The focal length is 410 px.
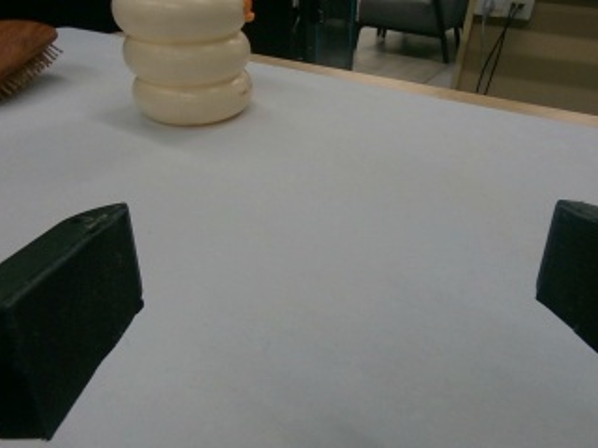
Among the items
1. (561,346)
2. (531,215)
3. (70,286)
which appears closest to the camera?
(70,286)

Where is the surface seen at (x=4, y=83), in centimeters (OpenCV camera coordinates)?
(-26.9, -12.9, 37.6)

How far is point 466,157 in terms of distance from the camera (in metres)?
0.30

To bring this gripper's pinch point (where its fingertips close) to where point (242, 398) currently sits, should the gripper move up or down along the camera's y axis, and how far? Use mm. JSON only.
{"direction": "down", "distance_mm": 56}

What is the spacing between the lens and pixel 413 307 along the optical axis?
181 mm

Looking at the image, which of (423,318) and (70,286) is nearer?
(70,286)

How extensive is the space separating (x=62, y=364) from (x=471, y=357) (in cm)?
14.4

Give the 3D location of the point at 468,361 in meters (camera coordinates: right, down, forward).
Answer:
(0.067, 0.054, 0.157)

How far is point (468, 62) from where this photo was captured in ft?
4.63

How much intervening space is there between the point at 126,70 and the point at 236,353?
1.381 feet

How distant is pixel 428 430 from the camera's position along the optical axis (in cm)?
13.6

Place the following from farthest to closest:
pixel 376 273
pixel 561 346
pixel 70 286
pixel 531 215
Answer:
pixel 531 215 → pixel 376 273 → pixel 561 346 → pixel 70 286

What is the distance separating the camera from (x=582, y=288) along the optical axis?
0.08 meters

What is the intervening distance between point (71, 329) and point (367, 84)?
418 mm

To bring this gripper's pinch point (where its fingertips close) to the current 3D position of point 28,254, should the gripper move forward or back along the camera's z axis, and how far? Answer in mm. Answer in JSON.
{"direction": "back", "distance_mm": 43}

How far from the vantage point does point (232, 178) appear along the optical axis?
0.892 feet

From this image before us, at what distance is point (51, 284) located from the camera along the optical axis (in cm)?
6.5

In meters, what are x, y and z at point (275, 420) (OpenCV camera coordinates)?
(-0.008, 0.068, 0.139)

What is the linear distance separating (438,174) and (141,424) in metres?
0.23

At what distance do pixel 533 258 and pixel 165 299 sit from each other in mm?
183

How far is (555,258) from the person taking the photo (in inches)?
3.29

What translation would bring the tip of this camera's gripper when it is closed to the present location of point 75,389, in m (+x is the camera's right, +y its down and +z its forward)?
(-0.050, 0.022, -0.042)

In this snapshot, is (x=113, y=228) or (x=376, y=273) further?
(x=376, y=273)

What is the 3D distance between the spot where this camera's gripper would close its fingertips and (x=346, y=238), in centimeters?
10.9

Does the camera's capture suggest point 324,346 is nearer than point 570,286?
No

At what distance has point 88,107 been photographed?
1.233ft

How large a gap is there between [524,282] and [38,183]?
0.29 m
